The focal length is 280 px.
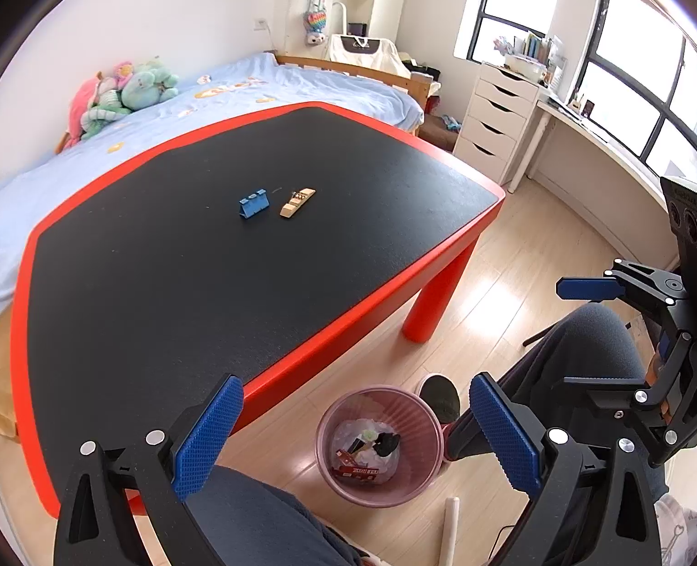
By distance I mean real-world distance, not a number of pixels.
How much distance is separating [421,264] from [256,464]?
556 millimetres

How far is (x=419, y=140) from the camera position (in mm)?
472

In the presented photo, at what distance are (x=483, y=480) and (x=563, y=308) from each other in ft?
2.506

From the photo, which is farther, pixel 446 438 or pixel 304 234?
pixel 446 438

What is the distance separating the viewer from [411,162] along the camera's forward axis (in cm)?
40.1

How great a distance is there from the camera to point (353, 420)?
1.831 feet

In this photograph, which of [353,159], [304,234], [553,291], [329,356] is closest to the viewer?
[329,356]

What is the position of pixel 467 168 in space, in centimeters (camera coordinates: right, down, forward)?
(20.0, -19.9, 42.2)

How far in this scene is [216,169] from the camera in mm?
346

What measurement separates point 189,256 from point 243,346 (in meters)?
0.118

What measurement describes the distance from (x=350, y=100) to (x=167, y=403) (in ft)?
2.981

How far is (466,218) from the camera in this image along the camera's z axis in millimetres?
323

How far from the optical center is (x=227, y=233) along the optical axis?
0.873ft

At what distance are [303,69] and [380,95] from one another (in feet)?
1.848

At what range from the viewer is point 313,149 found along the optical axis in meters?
0.398

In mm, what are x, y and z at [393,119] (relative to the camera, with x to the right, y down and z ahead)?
(147, -554, 824)

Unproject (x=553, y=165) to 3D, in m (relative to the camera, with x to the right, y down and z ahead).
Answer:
(1.412, -0.851, 1.452)

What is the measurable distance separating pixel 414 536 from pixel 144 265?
70.0 centimetres

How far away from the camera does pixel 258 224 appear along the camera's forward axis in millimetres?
277

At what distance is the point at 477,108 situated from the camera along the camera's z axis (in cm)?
121.7

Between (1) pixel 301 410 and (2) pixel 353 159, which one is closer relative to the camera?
(2) pixel 353 159

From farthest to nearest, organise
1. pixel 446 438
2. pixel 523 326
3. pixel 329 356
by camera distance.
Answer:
1. pixel 523 326
2. pixel 446 438
3. pixel 329 356

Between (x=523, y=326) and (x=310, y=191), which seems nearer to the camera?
(x=310, y=191)
